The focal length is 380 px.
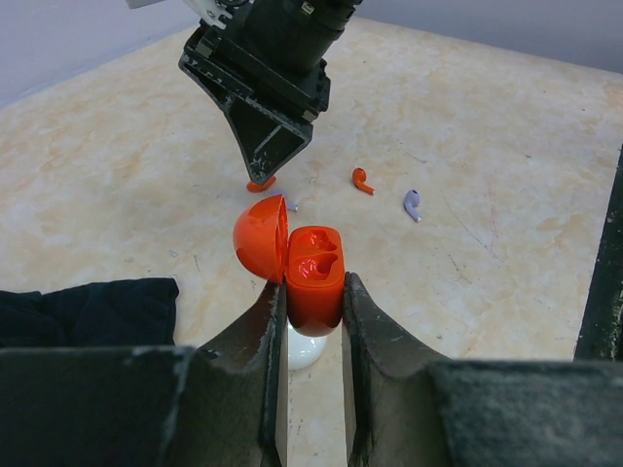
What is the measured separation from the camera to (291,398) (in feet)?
0.818

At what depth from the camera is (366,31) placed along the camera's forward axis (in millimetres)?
672

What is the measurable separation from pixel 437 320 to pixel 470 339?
0.026m

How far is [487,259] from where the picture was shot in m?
0.325

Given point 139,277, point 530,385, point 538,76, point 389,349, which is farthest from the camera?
point 538,76

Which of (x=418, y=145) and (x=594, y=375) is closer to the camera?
(x=594, y=375)

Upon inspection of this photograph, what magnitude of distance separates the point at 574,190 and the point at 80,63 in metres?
0.686

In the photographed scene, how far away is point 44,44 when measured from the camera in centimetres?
52.6

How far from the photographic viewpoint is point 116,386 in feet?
0.110

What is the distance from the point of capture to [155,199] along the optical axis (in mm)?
381

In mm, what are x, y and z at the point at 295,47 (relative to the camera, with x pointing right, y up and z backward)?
(-13, 119, -240)

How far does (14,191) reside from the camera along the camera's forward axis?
0.392 meters

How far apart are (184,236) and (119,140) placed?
0.194 m

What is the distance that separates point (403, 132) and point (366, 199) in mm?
130

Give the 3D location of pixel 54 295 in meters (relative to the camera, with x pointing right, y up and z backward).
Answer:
(-0.196, -0.046, -0.281)

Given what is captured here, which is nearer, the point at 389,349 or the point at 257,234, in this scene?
the point at 389,349

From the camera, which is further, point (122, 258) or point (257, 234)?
point (122, 258)

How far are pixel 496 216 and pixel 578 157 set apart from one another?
153 mm

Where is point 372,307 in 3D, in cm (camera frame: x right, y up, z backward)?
(1.5, -2.0, -10.5)

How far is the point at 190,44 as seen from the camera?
0.778 feet

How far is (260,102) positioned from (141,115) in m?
0.304

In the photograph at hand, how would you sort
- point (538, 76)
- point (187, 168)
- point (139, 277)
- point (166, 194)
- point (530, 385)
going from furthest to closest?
point (538, 76)
point (187, 168)
point (166, 194)
point (139, 277)
point (530, 385)

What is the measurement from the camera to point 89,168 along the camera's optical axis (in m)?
0.415
